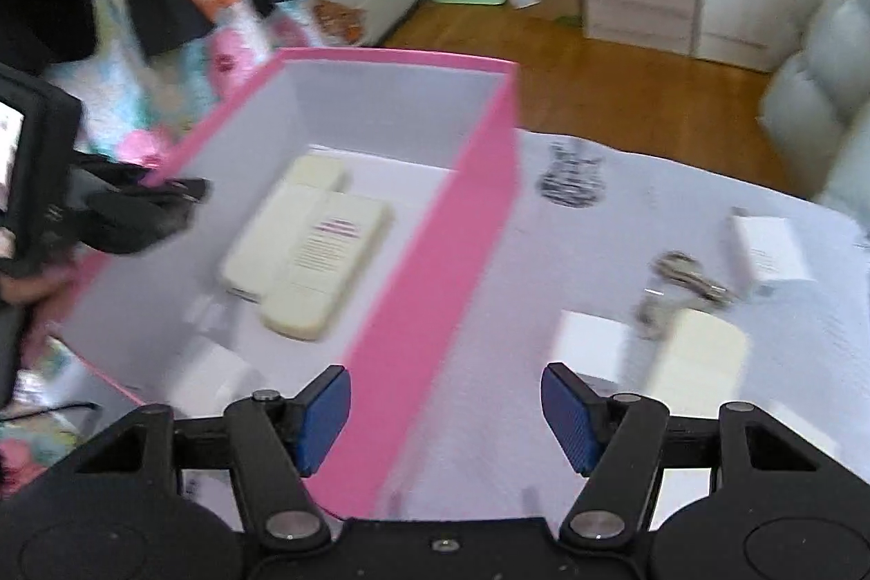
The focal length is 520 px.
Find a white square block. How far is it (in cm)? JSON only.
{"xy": [591, 338], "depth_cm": 28.7}
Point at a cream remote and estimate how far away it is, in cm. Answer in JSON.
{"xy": [701, 362], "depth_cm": 26.8}
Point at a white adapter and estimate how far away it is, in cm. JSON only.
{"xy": [767, 248], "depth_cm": 29.9}
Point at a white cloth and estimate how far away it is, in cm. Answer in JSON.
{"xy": [522, 265], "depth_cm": 35.2}
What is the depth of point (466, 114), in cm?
36.9
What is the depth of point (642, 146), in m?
1.48
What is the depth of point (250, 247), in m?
0.38
